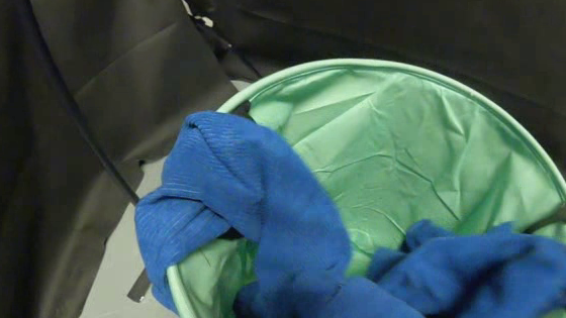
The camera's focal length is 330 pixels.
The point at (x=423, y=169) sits 38.9 cm from the camera.
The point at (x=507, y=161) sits 29.6 cm from the camera.
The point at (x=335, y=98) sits 32.0 cm from the camera.
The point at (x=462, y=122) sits 31.6 cm from the camera.
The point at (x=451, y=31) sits 56.9 cm from the camera.
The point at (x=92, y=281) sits 61.2 cm from the camera.
